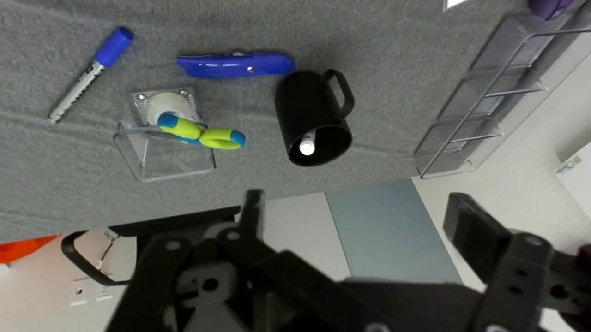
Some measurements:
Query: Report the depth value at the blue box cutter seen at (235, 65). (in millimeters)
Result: 406mm.
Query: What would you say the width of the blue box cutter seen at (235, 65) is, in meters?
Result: 0.030m.
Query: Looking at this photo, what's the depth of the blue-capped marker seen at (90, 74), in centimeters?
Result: 37.2cm.
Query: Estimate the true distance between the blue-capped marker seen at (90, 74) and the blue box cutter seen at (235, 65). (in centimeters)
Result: 15.8cm.
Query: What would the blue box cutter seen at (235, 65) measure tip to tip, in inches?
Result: 5.4in.
